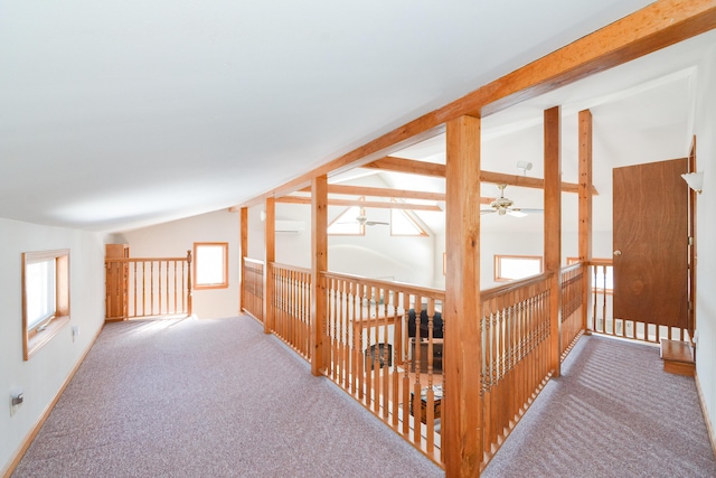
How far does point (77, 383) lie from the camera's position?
9.76 feet

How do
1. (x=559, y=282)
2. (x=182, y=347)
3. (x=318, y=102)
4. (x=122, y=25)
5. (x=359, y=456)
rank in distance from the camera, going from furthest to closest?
1. (x=182, y=347)
2. (x=559, y=282)
3. (x=359, y=456)
4. (x=318, y=102)
5. (x=122, y=25)

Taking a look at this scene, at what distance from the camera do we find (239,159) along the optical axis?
1.82m

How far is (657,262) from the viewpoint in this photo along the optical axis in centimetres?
343

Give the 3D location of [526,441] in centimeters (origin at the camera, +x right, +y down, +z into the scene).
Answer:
(101, 122, 206)

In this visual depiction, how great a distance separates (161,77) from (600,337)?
4.92 metres

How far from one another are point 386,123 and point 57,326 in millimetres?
3064

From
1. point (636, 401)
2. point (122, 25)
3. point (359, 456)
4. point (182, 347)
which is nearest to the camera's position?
point (122, 25)

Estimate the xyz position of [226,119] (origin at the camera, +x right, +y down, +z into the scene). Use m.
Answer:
(-0.41, -0.38, 1.08)

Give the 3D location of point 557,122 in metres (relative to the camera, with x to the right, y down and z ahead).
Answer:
(1.81, -1.05, 3.11)

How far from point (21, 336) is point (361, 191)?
4.03 meters

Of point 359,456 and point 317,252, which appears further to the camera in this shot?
point 317,252

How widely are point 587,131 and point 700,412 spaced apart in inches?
127

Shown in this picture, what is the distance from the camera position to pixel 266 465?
1892 millimetres

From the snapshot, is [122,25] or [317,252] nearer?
[122,25]

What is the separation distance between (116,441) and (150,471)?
1.51 ft

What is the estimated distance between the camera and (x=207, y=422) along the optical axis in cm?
232

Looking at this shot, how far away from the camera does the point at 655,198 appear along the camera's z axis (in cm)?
342

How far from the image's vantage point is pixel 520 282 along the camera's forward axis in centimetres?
232

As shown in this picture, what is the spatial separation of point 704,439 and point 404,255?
27.3ft

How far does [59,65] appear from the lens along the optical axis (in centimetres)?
56

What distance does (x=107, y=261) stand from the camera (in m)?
4.93
